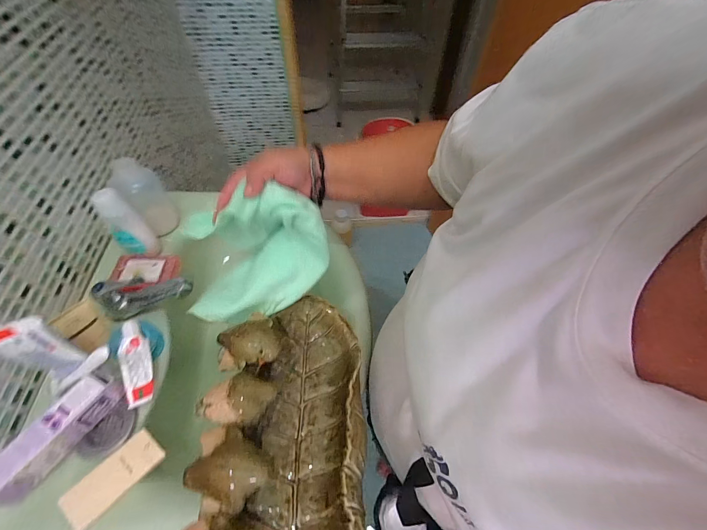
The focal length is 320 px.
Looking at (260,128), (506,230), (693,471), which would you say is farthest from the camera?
(260,128)

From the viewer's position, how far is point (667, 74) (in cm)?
14.7

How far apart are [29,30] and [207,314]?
16.04 inches

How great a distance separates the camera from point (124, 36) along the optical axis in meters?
0.579

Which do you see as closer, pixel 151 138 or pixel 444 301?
pixel 444 301

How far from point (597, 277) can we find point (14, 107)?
0.572 m

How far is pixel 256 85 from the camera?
982 mm

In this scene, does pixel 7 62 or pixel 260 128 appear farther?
pixel 260 128

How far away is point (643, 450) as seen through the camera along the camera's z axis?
0.139m

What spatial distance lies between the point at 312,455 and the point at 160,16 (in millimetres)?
948

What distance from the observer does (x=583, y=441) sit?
152 mm

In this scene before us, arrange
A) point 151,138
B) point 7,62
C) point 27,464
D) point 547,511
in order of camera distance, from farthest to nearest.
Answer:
point 151,138 > point 7,62 > point 27,464 > point 547,511

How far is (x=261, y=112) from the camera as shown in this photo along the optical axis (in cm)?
104.5

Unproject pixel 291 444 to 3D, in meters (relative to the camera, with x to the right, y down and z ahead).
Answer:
(-0.067, 0.194, 0.344)

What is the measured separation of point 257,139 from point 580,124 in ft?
3.629

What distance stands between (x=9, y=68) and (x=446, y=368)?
0.552 metres

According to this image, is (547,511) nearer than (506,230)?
Yes

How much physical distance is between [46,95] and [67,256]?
0.205 m

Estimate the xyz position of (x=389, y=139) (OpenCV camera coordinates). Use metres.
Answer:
(0.042, -0.145, 0.371)

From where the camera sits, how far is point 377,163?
0.375 metres

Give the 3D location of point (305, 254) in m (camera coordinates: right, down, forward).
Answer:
(-0.056, -0.013, 0.378)

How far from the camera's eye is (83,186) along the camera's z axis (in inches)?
17.75

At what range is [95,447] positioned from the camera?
0.335 metres
